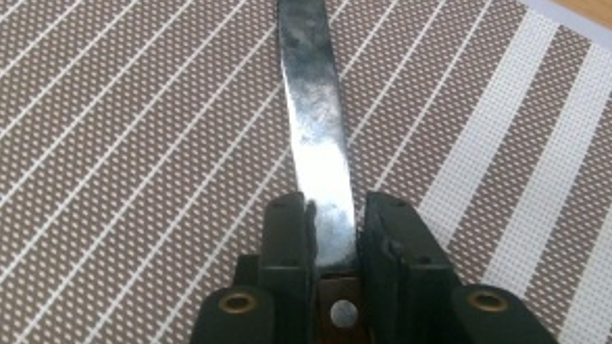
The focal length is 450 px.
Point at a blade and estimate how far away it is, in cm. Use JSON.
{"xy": [302, 26], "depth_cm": 12.0}
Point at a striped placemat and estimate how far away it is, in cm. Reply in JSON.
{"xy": [73, 165], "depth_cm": 11.6}
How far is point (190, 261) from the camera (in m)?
0.111
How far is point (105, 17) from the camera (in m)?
0.132
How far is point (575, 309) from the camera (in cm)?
11.6
